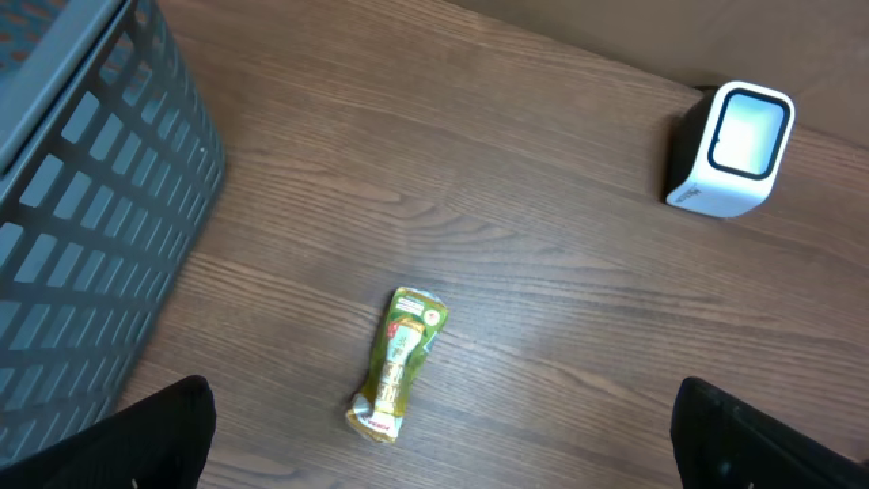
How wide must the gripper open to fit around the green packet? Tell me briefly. Somewhere near 0.046 m.
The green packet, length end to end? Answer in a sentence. It's 0.135 m long.
